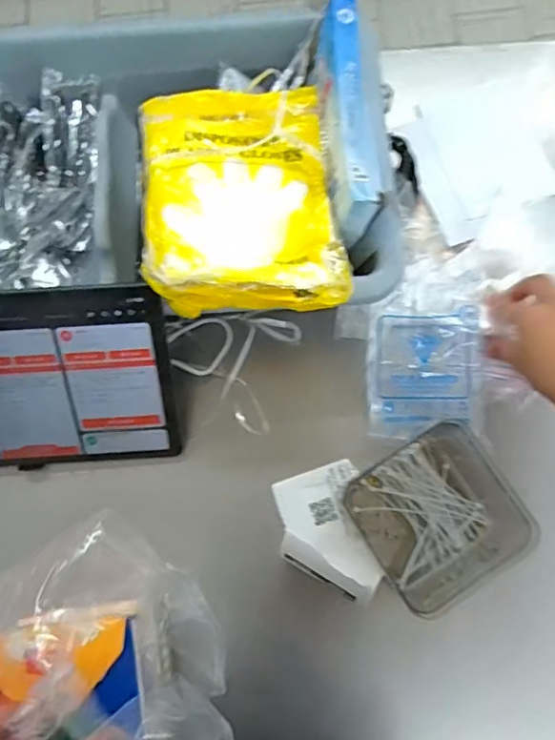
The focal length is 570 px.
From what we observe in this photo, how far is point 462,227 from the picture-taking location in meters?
0.566

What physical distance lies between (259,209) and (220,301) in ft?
0.273

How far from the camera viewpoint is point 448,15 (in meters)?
1.739

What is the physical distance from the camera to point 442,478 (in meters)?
0.501

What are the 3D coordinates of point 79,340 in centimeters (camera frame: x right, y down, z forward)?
(-16.0, -2.4, 45.9)

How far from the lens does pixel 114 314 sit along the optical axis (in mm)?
447

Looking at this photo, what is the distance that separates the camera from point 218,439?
1.777 ft

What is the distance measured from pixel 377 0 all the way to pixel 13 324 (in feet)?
5.951

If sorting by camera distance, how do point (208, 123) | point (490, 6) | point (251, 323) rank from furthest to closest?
point (490, 6), point (251, 323), point (208, 123)

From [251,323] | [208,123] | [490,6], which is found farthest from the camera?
[490,6]

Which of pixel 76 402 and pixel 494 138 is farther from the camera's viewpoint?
pixel 494 138

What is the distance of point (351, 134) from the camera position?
0.439m

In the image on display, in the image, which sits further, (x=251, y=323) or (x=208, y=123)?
(x=251, y=323)

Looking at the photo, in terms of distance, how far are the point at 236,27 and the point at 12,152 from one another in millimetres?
243

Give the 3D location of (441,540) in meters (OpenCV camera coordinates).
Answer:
(0.141, 0.147, 0.490)

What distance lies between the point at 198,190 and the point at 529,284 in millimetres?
304

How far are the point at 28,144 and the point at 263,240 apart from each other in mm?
282

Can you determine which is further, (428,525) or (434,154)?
(434,154)

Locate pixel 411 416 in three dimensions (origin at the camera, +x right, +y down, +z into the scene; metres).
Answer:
(0.121, 0.042, 0.513)

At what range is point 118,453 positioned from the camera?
0.517m

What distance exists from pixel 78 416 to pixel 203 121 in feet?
0.895

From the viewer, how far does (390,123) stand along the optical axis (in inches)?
23.46

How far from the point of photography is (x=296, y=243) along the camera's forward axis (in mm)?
451
